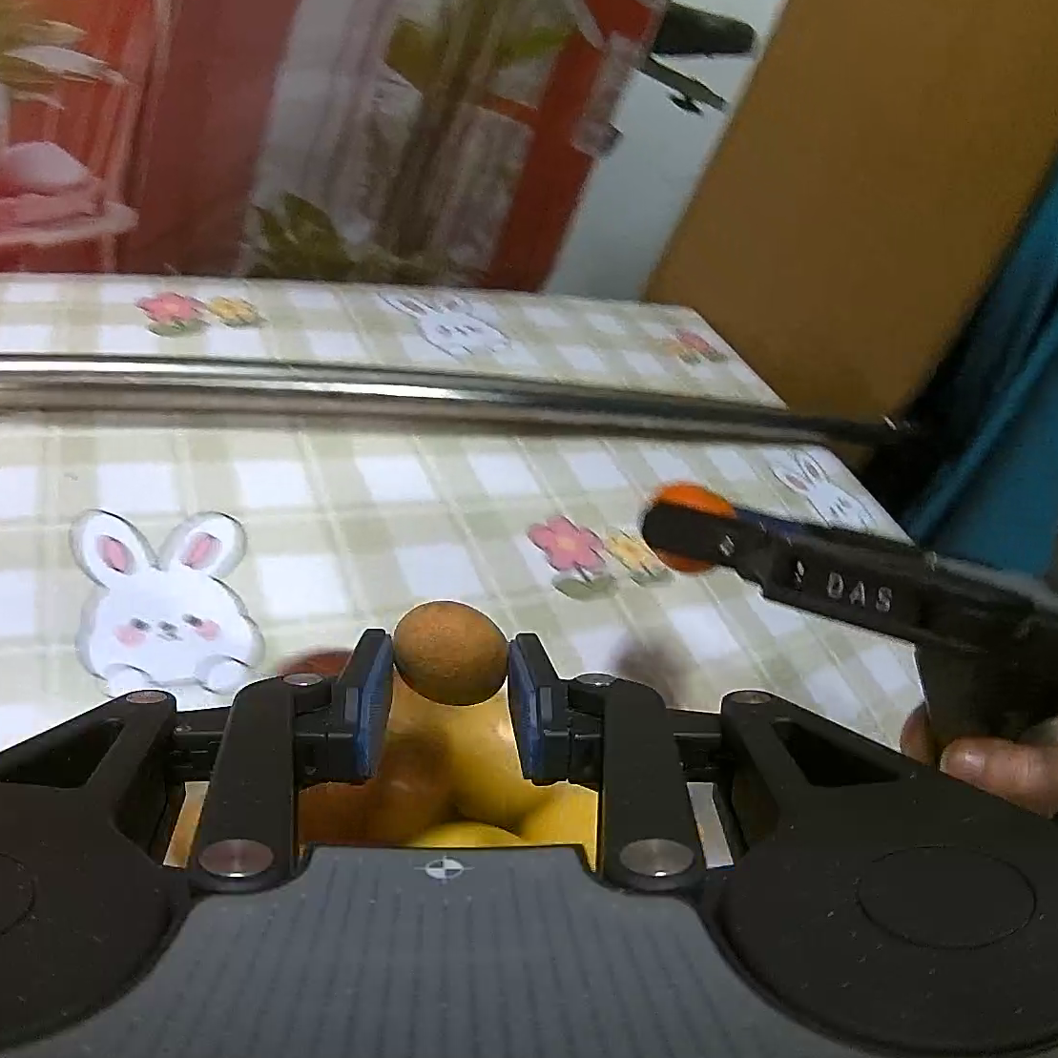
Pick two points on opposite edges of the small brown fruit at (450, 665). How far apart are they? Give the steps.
Real size ≈ 2.2 cm
Edges: (450, 602), (450, 706)
Size in the image = 706 − 602 = 104 px
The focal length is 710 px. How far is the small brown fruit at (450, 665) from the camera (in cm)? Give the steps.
Distance = focal length × real size / size in the image = 710 × 2.2 / 104 = 15.0 cm
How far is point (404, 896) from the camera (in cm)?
5.9
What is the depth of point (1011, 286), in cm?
55.1
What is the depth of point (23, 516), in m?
0.277
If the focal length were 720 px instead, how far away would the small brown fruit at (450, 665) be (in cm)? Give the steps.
Distance = focal length × real size / size in the image = 720 × 2.2 / 104 = 15.2 cm
